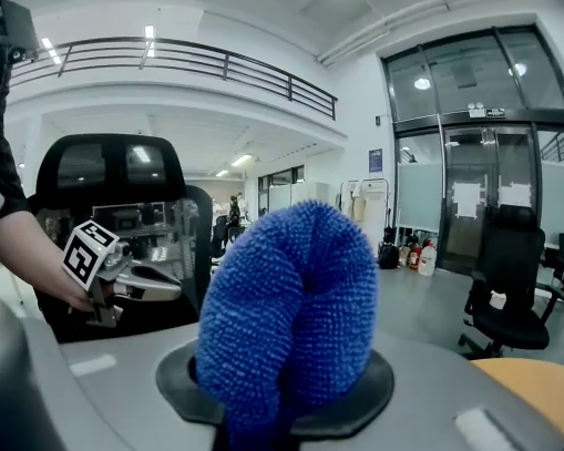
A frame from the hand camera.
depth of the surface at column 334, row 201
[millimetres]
3822 mm.
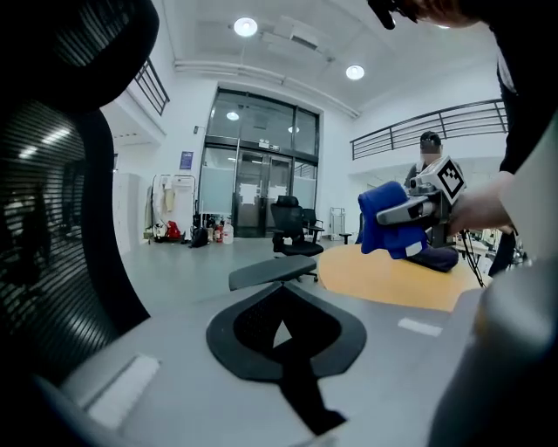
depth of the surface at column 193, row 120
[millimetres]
2411 mm.
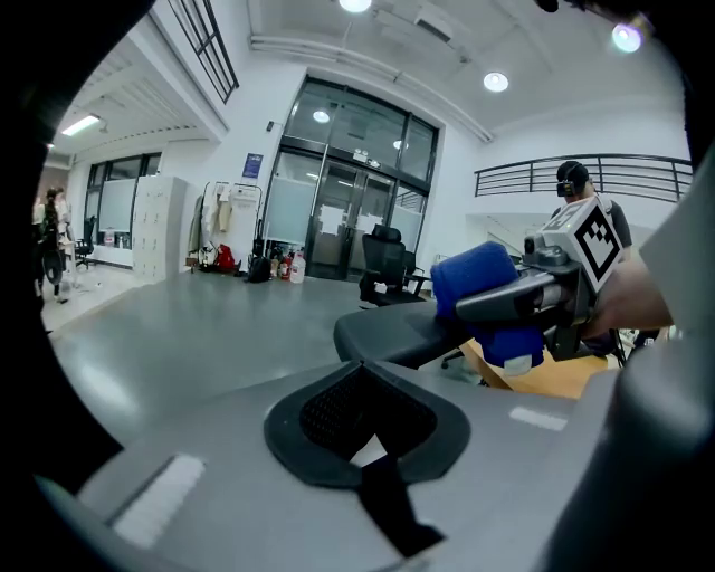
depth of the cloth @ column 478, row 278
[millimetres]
147 mm.
